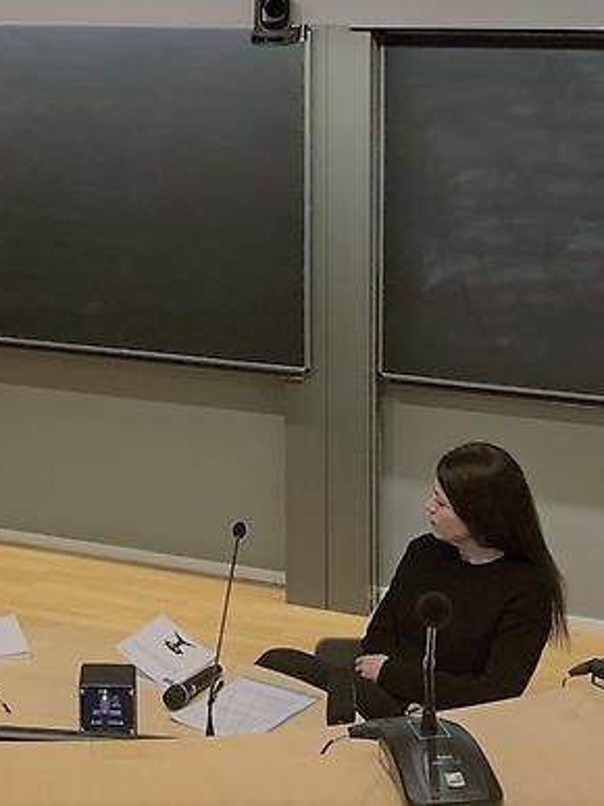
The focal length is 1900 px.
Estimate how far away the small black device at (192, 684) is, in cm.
423.8
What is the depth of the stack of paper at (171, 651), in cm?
437.7
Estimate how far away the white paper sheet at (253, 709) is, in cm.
419.1
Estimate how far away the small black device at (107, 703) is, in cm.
400.0
